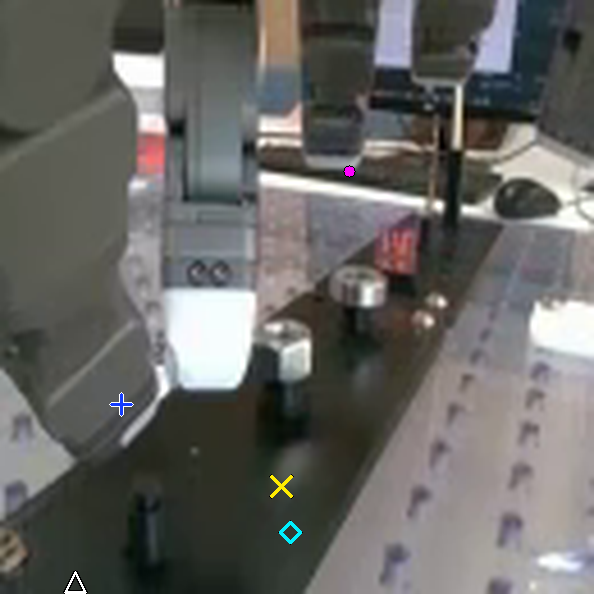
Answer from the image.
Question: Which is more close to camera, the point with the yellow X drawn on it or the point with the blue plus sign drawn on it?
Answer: The point with the blue plus sign drawn on it

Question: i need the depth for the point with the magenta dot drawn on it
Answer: 100.7 centimetres

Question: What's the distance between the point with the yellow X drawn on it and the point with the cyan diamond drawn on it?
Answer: 1.7 centimetres

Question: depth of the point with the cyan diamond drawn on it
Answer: 14.6 centimetres

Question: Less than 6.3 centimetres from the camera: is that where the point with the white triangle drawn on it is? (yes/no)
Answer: No

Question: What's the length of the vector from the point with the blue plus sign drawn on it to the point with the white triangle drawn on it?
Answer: 4.6 centimetres

